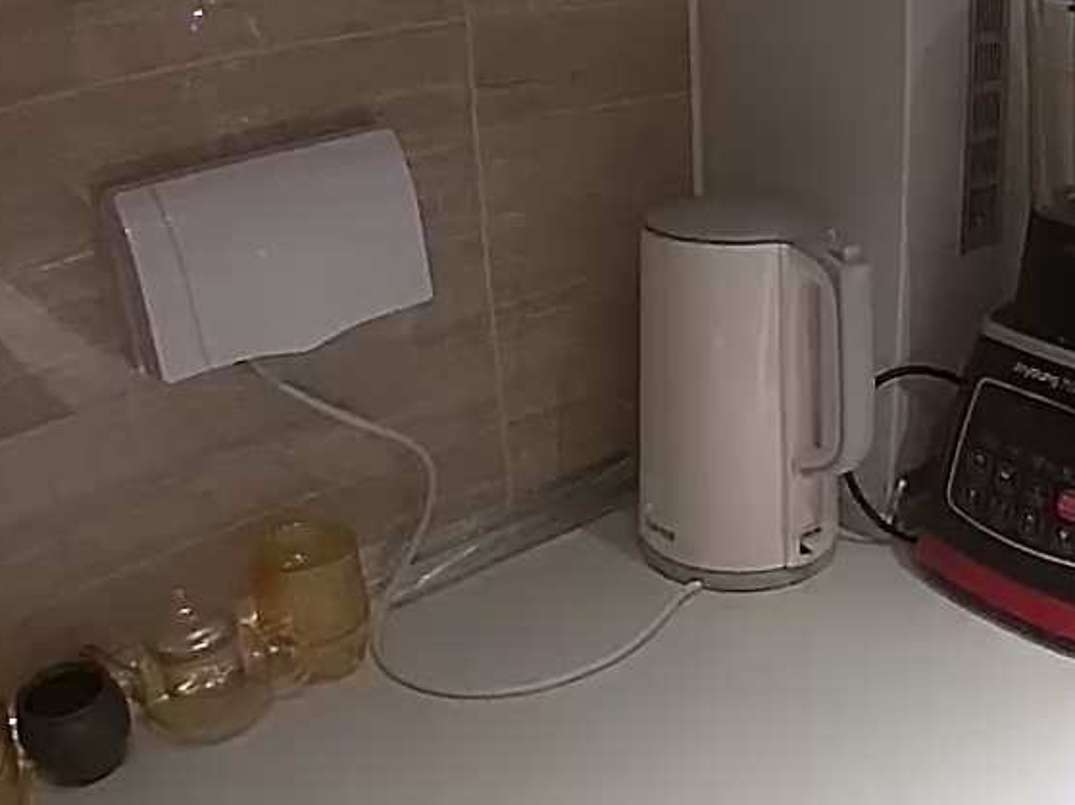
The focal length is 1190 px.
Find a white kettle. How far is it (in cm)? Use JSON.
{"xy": [754, 296], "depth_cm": 73.7}
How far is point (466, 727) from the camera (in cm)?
70.9
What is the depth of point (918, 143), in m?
0.76
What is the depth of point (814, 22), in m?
0.77
